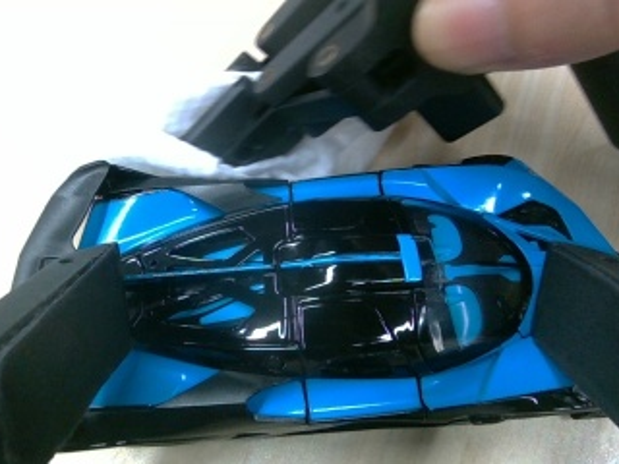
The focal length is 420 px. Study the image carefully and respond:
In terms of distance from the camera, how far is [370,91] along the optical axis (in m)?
0.083

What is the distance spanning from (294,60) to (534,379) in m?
0.085

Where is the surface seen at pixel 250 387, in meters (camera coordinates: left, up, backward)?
(0.013, -0.034, -0.091)

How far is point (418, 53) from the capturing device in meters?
0.077

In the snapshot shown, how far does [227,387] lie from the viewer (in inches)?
3.59

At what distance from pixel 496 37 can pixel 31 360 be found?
0.278ft

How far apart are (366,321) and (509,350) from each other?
0.031m

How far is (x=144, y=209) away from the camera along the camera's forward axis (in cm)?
10.6

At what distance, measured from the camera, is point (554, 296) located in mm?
82

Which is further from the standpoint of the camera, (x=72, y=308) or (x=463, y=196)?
(x=463, y=196)

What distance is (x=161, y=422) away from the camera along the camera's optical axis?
0.080 meters

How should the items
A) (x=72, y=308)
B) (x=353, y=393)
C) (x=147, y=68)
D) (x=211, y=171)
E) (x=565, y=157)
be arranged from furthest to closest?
1. (x=147, y=68)
2. (x=565, y=157)
3. (x=211, y=171)
4. (x=353, y=393)
5. (x=72, y=308)

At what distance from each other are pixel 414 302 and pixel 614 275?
3.9 cm

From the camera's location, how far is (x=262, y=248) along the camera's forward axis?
0.335 ft

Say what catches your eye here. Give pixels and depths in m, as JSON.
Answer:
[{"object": "car", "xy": [314, 290], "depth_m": 0.098}]

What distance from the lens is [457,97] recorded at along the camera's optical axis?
0.104m

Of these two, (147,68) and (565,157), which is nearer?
(565,157)

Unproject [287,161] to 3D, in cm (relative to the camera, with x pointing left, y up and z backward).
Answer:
(0.7, 2.1, -12.7)
